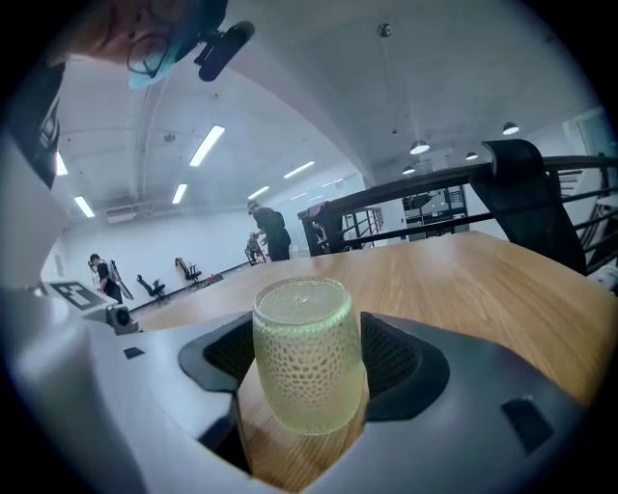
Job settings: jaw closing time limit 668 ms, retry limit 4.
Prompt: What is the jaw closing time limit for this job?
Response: 668 ms

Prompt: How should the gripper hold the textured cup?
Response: Gently, around its sides

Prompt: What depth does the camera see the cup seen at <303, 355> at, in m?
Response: 0.06

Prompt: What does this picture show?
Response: A gripper's jaws are on either side of a pale green textured cup on a wooden table, with people and chairs in a large white room behind.

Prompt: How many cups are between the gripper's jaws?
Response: One

